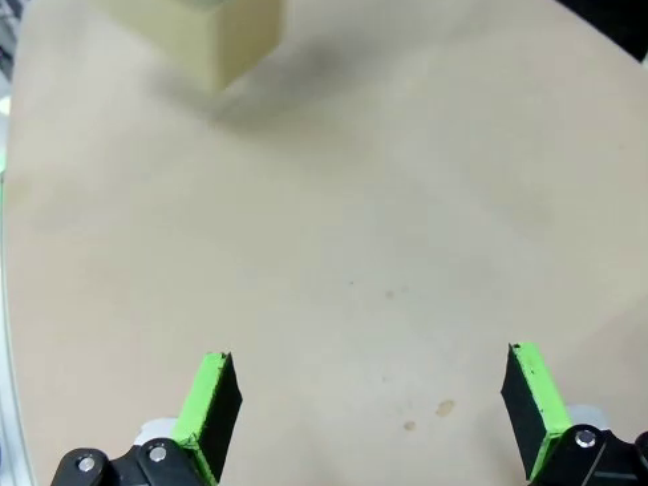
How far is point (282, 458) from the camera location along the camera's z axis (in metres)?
0.267

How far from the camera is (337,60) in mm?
424

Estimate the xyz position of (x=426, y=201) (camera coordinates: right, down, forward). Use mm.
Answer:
(71, -29, 330)

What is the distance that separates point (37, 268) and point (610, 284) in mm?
455

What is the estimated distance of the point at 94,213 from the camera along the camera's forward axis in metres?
0.400

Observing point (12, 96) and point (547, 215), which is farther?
point (12, 96)

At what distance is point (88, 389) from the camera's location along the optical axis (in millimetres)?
316

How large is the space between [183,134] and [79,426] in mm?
264

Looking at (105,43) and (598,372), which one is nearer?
(598,372)

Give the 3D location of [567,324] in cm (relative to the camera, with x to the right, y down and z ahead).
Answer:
(14.7, 5.0, 26.5)

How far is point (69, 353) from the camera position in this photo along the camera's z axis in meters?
0.335

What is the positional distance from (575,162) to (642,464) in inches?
11.27

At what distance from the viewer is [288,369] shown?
0.293 metres

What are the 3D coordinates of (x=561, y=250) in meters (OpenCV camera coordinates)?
(0.153, 0.005, 0.289)

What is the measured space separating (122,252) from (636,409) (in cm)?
38.3

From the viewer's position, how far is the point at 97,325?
341 mm

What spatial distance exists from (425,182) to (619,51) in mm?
238

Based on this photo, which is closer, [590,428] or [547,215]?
[590,428]

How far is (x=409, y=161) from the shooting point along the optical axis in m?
0.349

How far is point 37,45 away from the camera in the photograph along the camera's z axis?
0.619 meters

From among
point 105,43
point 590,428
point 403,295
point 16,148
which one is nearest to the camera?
point 590,428

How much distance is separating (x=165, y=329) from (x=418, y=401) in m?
0.180

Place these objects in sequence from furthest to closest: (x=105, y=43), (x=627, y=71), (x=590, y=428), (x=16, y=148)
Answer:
(x=105, y=43) > (x=16, y=148) > (x=627, y=71) > (x=590, y=428)
